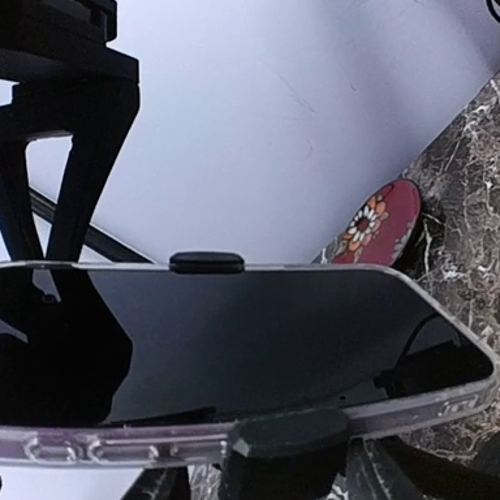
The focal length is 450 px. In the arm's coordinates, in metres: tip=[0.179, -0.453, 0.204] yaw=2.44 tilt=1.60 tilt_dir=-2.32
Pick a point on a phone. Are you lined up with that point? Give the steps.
Phone: pixel (54, 363)
Where the gripper would land if lowered vertically: (269, 462)
Gap right in the picture: about -0.009 m
Gap up in the picture: about 0.006 m
Picture right, in the arm's axes = (cos(yaw), sin(yaw)) = (cos(2.44), sin(2.44)) = (-0.764, 0.645)
Picture up, in the arm's axes = (-sin(yaw), cos(yaw)) = (-0.645, -0.764)
Move = gap right * picture right + gap up * picture up = -0.009 * (-0.764, 0.645) + 0.006 * (-0.645, -0.764) = (0.003, -0.010) m
Target = tip + move = (0.179, -0.453) + (0.003, -0.010) = (0.182, -0.463) m
Distance to move = sqrt(0.003^2 + (-0.010)^2) = 0.010 m
Lined up (within 0.02 m)? 0.010 < 0.02, so yes
